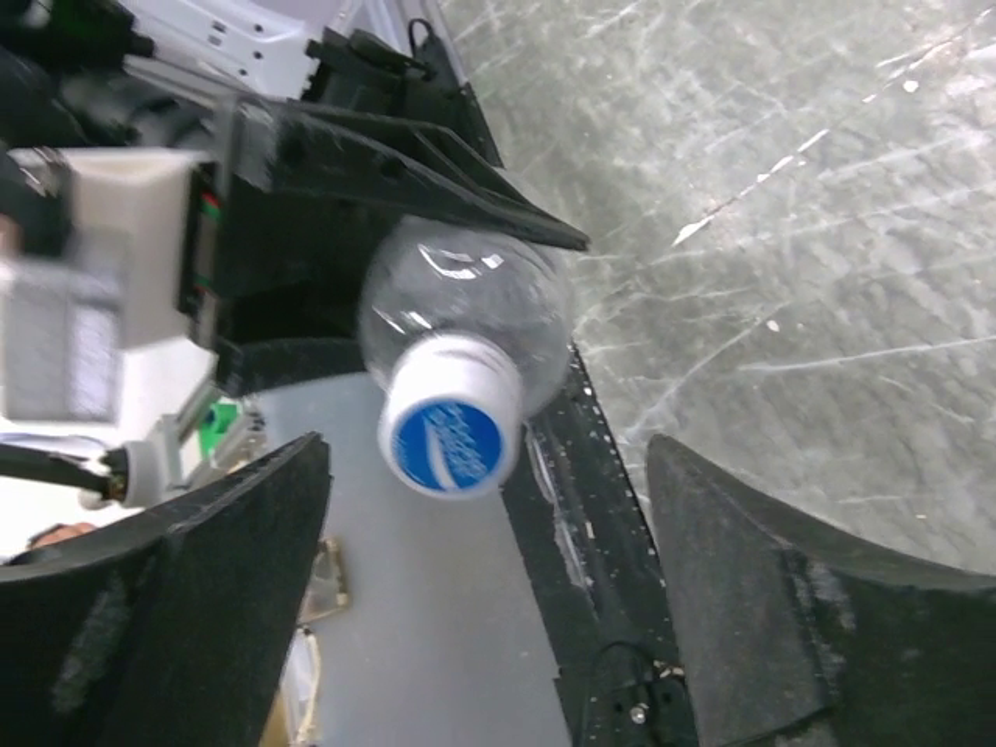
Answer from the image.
How far away from the viewer does the bottle sit? Answer in millimetres.
The camera is separated from the bottle by 172 mm.

Hey, how wide's the bottle? Answer in millimetres.
The true width of the bottle is 63 mm.

